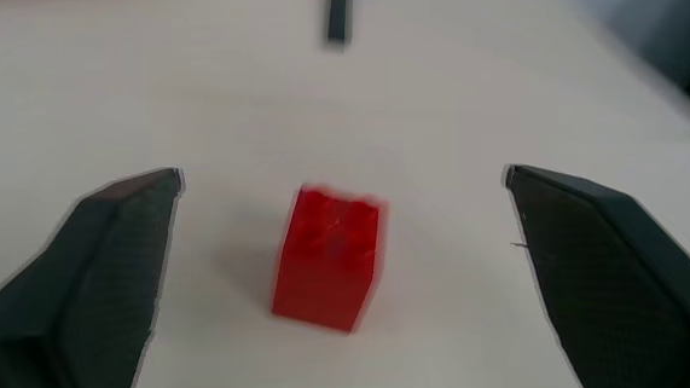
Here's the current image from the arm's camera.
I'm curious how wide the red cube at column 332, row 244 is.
2.9 cm.
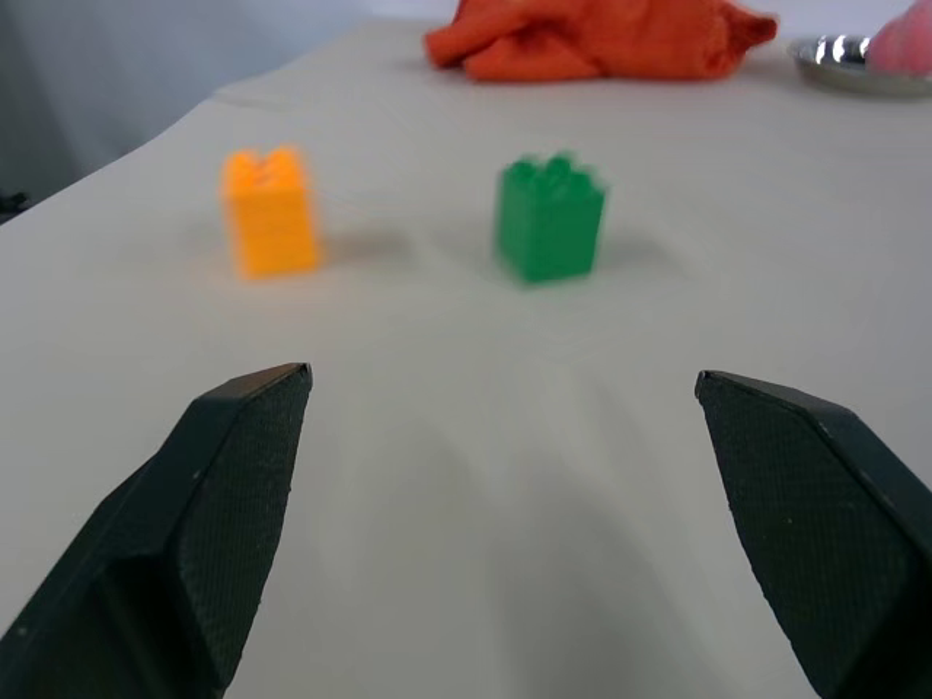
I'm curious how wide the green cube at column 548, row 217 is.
4.1 cm.
